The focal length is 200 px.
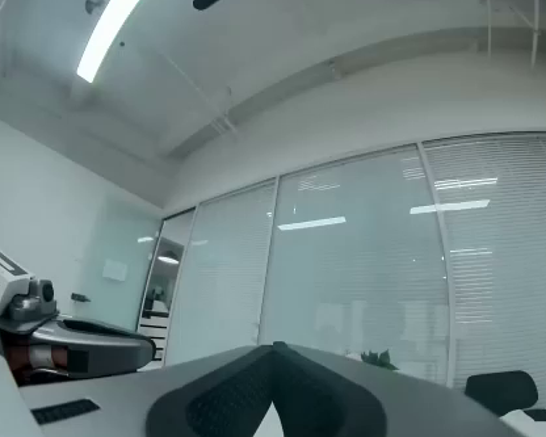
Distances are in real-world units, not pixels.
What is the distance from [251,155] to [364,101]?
3.777 ft

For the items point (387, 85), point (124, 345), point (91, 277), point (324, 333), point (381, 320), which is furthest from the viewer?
point (91, 277)

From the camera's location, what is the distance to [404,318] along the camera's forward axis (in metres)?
0.76

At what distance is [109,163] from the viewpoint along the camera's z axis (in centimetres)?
217.5

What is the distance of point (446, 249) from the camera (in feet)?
2.56

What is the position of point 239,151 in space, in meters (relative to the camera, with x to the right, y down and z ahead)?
(-0.365, -0.741, 2.153)

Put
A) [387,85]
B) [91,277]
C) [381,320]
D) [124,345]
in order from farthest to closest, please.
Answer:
1. [91,277]
2. [387,85]
3. [381,320]
4. [124,345]

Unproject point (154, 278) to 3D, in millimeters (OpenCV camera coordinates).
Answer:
(-1549, 749, 2271)

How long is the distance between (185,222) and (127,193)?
3.029 feet

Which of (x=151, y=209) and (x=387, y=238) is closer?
(x=387, y=238)

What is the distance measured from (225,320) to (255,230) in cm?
71.5

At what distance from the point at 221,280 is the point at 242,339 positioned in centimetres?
49.9

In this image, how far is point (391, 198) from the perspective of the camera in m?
1.07

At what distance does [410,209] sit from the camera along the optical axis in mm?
979

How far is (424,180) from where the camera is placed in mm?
998

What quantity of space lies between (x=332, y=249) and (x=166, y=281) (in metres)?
2.11

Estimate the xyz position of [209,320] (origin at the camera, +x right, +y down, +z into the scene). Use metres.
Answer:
(-0.496, 0.779, 1.361)

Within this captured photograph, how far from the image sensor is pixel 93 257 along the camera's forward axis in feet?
5.83

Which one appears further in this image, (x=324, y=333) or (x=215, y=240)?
(x=215, y=240)

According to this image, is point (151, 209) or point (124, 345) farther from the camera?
point (151, 209)

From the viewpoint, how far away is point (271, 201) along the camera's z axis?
62.20 inches

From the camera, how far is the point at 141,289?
7.043 feet

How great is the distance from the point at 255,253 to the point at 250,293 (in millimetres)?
287
